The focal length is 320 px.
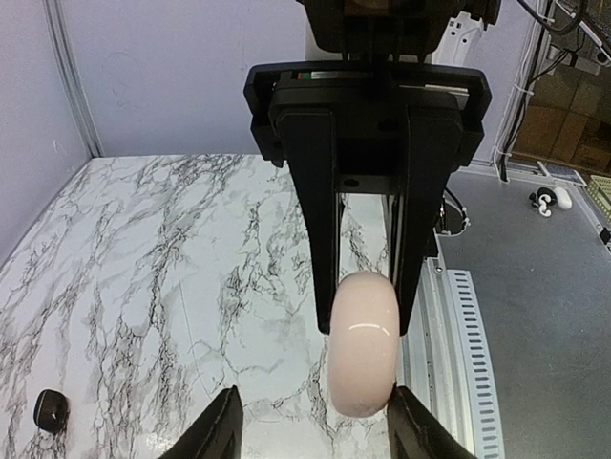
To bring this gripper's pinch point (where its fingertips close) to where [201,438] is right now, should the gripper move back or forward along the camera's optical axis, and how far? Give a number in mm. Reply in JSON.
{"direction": "back", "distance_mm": 28}

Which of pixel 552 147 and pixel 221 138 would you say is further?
pixel 552 147

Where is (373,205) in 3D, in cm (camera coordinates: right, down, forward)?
(10.6, -5.3, 53.9)

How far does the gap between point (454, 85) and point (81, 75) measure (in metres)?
0.84

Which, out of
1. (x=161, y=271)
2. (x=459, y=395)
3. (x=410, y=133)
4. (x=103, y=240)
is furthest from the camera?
(x=103, y=240)

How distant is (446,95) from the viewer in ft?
0.35

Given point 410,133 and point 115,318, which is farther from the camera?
point 115,318

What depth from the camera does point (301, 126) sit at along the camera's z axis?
10.6 cm

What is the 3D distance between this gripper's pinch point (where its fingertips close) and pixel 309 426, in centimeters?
24.7

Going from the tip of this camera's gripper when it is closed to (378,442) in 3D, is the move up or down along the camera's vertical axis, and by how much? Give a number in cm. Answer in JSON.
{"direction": "down", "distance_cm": 15.8}

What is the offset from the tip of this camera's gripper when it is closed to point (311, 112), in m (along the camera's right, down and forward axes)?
(-0.001, -0.096, 0.013)

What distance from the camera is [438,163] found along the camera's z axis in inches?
3.99

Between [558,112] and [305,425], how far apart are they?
2.88 m

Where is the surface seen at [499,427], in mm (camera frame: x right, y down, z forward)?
(215, 218, 279)

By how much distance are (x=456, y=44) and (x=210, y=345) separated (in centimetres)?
49.5

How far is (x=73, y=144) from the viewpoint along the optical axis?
0.65 meters

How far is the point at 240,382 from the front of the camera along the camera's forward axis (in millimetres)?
327

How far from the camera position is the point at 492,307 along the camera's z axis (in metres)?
0.40

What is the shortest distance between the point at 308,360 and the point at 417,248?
0.28 metres

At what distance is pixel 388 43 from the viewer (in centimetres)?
7.5

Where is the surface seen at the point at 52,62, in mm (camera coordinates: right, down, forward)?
(-603, -404, 508)

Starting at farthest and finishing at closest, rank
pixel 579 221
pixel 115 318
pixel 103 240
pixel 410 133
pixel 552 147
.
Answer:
pixel 552 147 > pixel 579 221 > pixel 103 240 > pixel 115 318 > pixel 410 133

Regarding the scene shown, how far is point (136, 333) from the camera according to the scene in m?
0.36

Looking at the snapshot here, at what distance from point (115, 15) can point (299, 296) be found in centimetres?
68.2

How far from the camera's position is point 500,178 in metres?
0.62

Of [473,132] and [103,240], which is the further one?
[103,240]

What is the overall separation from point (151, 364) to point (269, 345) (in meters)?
0.15
